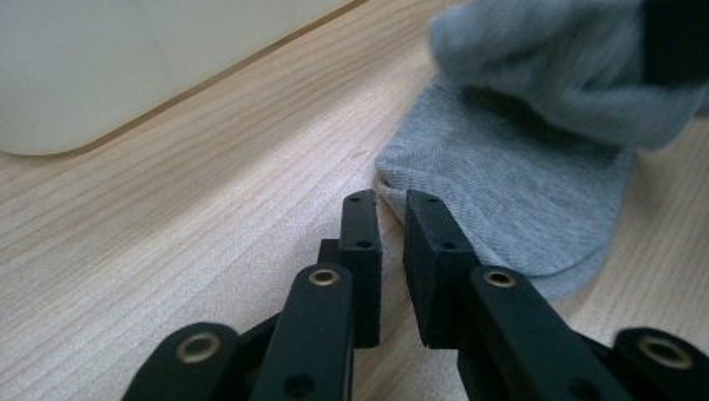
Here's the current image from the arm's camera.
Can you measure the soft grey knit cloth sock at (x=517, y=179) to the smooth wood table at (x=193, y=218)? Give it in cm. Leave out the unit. 10.2
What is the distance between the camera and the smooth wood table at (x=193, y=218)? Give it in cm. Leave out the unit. 11.3
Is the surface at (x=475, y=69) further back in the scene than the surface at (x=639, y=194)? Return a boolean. False
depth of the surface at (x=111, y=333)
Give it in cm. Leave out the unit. 9.4
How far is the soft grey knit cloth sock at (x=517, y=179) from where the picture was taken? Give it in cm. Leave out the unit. 11.3
